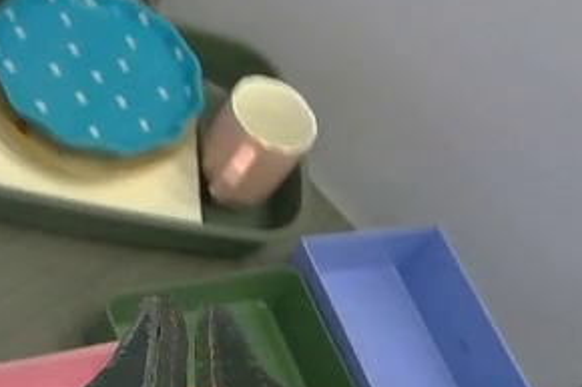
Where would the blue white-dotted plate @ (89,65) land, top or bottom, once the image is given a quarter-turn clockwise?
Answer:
Top.
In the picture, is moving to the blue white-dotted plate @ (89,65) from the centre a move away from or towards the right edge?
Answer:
Away from.
